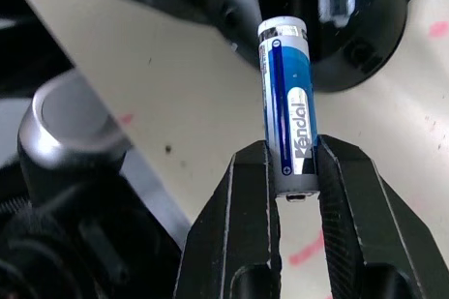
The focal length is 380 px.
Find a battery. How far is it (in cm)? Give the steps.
Location: (284, 49)
Edge pixels: (263, 110), (314, 105)
Span in pixels = √((314 - 263)² + (110 - 105)²) = 51 px
Real span ≈ 1.4 cm
Depth = focal length × real span / span in pixels = 380 × 1.4 / 51 = 10.4 cm
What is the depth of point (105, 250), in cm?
28.7
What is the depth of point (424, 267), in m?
0.061
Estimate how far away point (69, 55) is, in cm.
18.5
